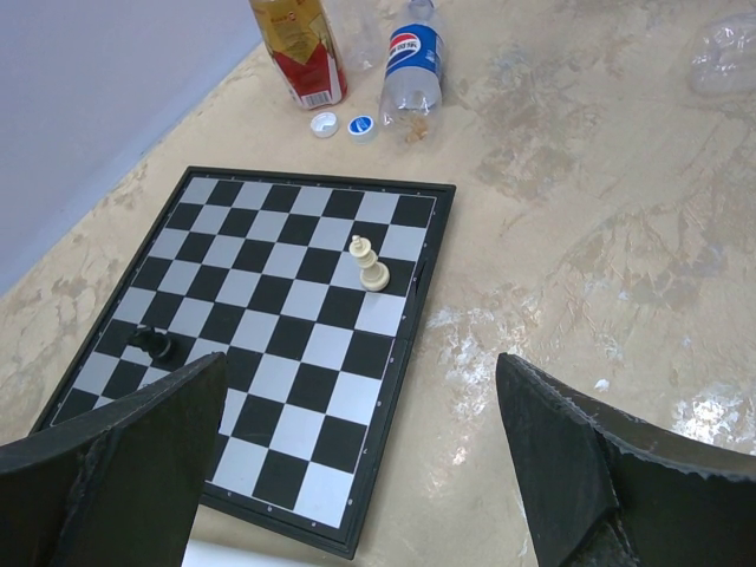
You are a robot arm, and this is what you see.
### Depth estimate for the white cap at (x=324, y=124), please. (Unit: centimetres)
~53 cm.

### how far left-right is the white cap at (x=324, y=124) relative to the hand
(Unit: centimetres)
6 cm to the left.

